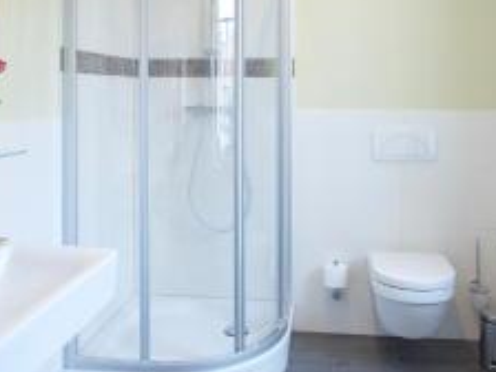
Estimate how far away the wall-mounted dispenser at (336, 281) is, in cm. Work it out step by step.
Edges: (337, 257), (335, 300)
True span ≈ 22.4 cm
Span in pixels = √((337 − 335)² + (300 − 257)²) = 43 px
Focal length ≈ 570 px
Distance from the camera = focal length × true span / span in pixels = 570 × 22.4 / 43 = 296.9 cm
